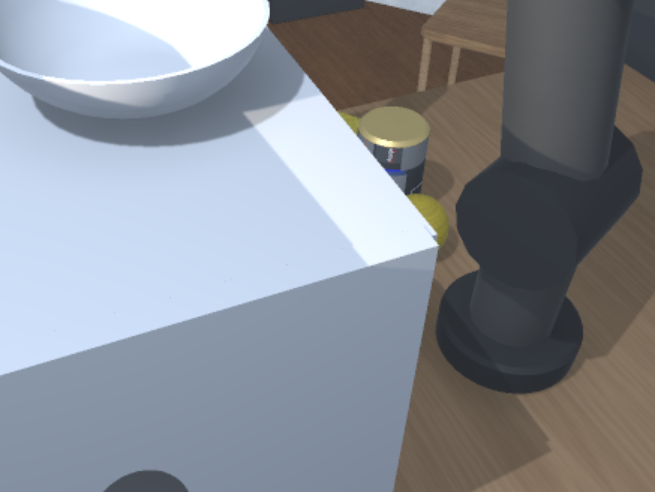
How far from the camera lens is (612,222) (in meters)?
0.494

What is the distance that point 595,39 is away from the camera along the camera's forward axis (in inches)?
16.11

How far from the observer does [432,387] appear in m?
0.587

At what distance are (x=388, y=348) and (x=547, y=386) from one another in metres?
0.311

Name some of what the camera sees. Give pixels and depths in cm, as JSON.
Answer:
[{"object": "bowl", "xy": [125, 35], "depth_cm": 41.2}]

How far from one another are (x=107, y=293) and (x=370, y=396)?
151mm

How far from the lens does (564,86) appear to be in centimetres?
42.6

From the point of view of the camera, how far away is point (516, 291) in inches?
21.12

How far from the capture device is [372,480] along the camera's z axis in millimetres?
416

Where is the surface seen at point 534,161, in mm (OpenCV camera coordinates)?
(141, -57, 463)

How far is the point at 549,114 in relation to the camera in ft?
1.444

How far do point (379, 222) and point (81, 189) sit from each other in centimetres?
14.0

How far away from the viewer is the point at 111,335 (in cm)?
25.0

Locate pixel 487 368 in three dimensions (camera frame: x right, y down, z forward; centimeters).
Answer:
(13.7, 10.4, 56.7)
